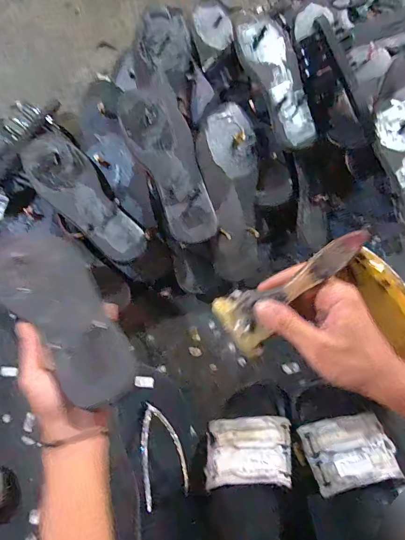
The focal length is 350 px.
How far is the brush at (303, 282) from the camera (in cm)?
31.6
